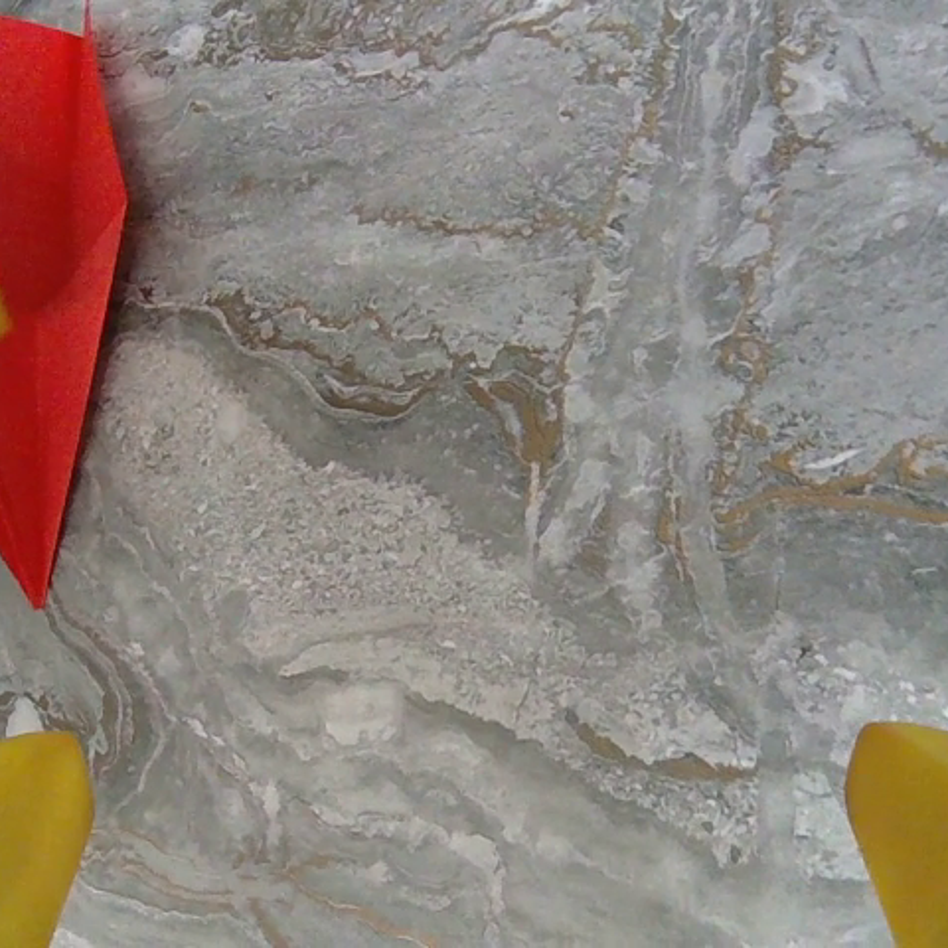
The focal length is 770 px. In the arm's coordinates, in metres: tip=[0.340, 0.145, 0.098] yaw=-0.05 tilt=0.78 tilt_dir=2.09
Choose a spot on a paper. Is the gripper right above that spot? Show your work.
Paper: pixel (16, 378)
Going straight down, the gripper lands at: (649, 704)
Error right in the image ≈ -0.199 m
Error up in the image ≈ 0.101 m
Image right, in the arm's axes = (cos(yaw), sin(yaw)) = (cos(-0.05), sin(-0.05)) = (0.999, -0.050)
Image up, in the arm's axes = (-sin(yaw), cos(yaw)) = (0.050, 0.999)
Move = error right × image right + error up × image up = -0.199 × (0.999, -0.050) + 0.101 × (0.050, 0.999) = (-0.194, 0.111) m
New position = tip + move = (0.340, 0.145) + (-0.194, 0.111) = (0.146, 0.256) m
Length of the move = √((-0.194)² + 0.111²) = 0.224 m
Lined up (within 0.02 m)? 0.224 ≥ 0.02, so no
